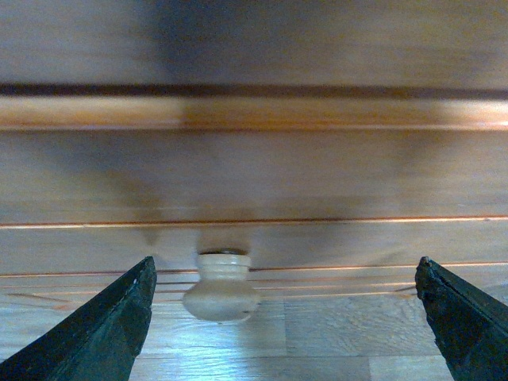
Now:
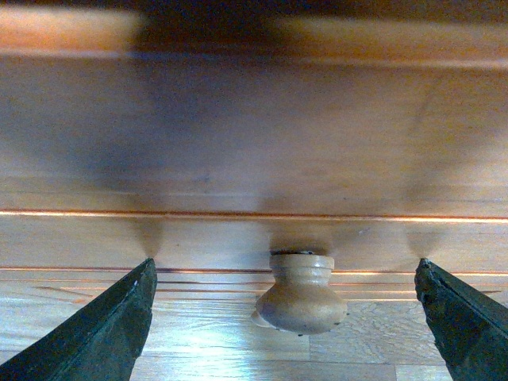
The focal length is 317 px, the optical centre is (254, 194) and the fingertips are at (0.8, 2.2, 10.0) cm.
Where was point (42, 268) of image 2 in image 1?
[22, 275]
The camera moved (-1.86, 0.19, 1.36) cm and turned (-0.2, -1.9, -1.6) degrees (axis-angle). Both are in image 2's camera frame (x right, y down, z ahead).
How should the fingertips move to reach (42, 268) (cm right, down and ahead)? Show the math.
Same point in image 1: (22, 275)
Lens distortion: small
Corrected for the turn = (22, 275) rotated by (0.2, 1.9, 1.6) degrees = (36, 266)
Shift in x = 36 - 42 = -6 px, too small to triangulate
Depth ≈ 12.8 cm
Right of the camera = (x - centre x) * depth / focal length = (42 - 254) * 12.8 / 317 = -8.6 cm
Down from the camera = (y - centre y) * depth / focal length = (268 - 194) * 12.8 / 317 = 3.0 cm
Offset = (right, down, depth) - fingertips = (-8.6, 3.0, 12.8) - (0.8, 2.2, 10.0) = (-9.4, 0.8, 2.8) cm
Between the fingers? no
